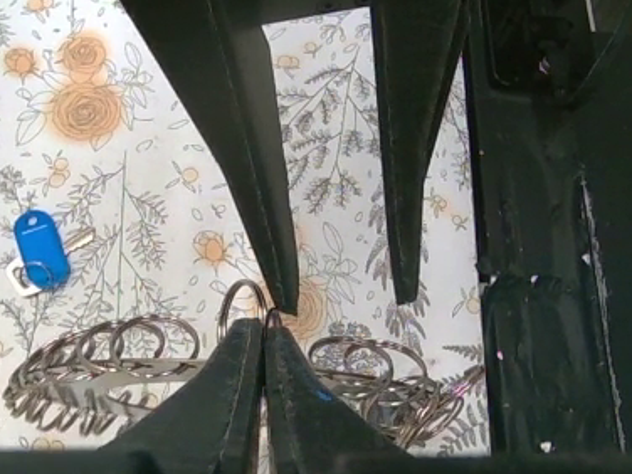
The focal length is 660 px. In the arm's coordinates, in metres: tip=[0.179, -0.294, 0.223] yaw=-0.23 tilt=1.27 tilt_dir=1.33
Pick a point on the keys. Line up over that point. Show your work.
Keys: pixel (42, 249)
Spot straight below the gripper: (263, 337)
Offset right in the picture ≈ -0.115 m
Offset up in the picture ≈ 0.100 m
Picture right, in the arm's axes = (cos(yaw), sin(yaw)) = (cos(-0.23), sin(-0.23)) = (0.974, -0.228)
Picture up, in the arm's axes = (-sin(yaw), cos(yaw)) = (0.228, 0.974)
Move = offset right × picture right + offset up × picture up = -0.115 × (0.974, -0.228) + 0.100 × (0.228, 0.974) = (-0.089, 0.124) m
New position = tip + move = (0.179, -0.294) + (-0.089, 0.124) = (0.090, -0.170) m
Distance to move = √((-0.089)² + 0.124²) = 0.153 m
Lined up to begin with (within 0.02 m)? 0.153 ≥ 0.02, so no
